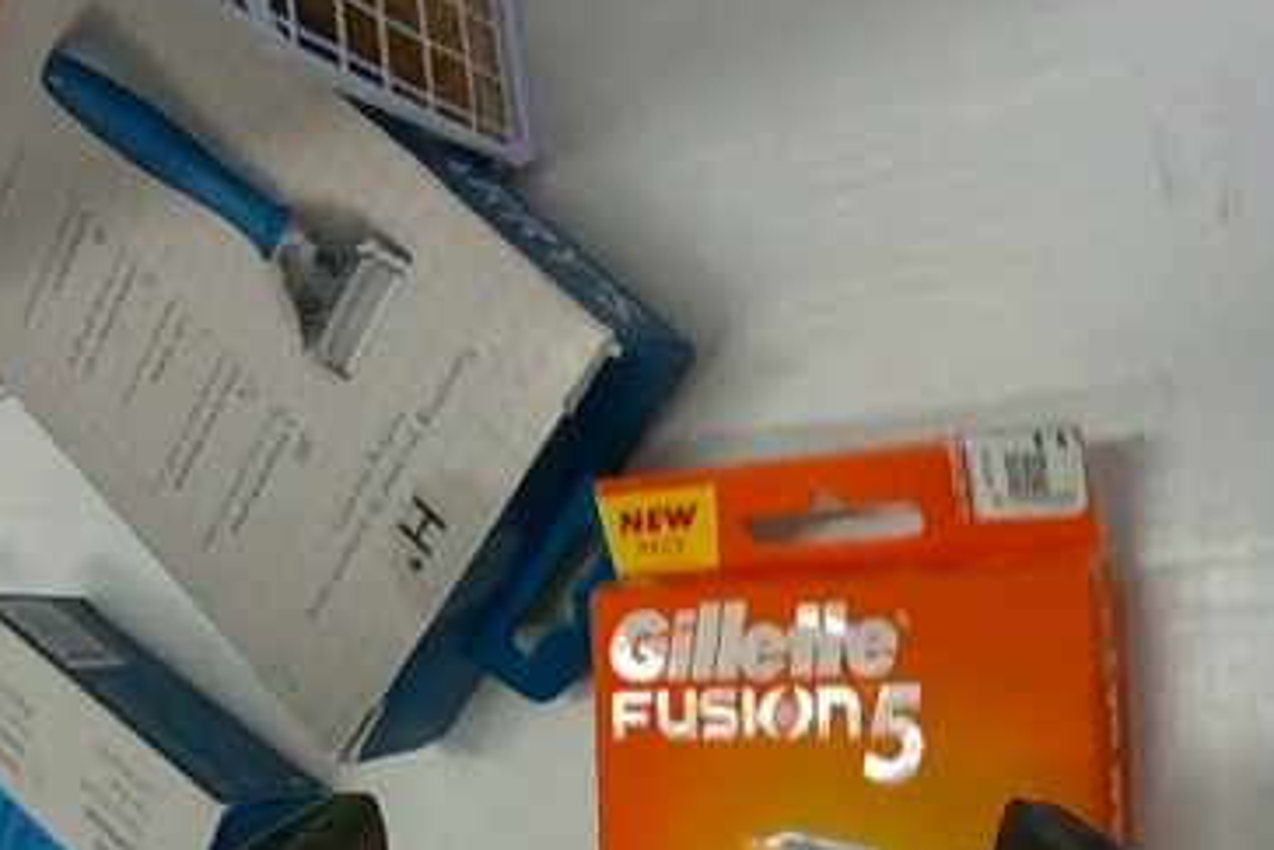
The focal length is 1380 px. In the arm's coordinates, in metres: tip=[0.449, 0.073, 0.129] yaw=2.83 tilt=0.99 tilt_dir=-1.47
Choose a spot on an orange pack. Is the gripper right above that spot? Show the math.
Orange pack: pixel (855, 652)
Going straight down, the gripper lands at: (978, 746)
Gap right in the image ≈ -0.023 m
Gap up in the image ≈ 0.017 m
Image right, in the arm's axes = (cos(yaw), sin(yaw)) = (cos(2.83), sin(2.83)) = (-0.952, 0.307)
Image up, in the arm's axes = (-sin(yaw), cos(yaw)) = (-0.307, -0.952)
Move = gap right × image right + gap up × image up = -0.023 × (-0.952, 0.307) + 0.017 × (-0.307, -0.952) = (0.017, -0.023) m
New position = tip + move = (0.449, 0.073) + (0.017, -0.023) = (0.466, 0.050) m
Distance to move = √(0.017² + (-0.023)²) = 0.029 m
Lined up (within 0.02 m)? 0.029 ≥ 0.02, so no
